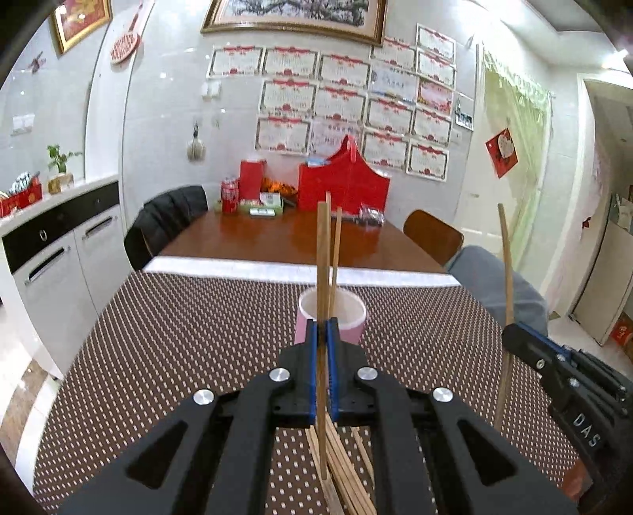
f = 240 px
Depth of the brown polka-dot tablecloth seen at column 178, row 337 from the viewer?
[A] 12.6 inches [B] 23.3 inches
A
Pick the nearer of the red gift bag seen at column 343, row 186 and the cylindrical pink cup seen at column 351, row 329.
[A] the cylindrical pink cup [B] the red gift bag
A
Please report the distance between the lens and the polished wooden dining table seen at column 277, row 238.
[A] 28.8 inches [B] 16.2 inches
A
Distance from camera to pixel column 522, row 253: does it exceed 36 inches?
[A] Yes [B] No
A
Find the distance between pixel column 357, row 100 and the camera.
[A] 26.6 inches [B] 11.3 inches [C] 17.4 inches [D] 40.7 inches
D
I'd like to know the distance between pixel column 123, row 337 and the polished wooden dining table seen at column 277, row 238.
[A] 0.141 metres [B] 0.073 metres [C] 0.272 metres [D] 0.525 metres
D
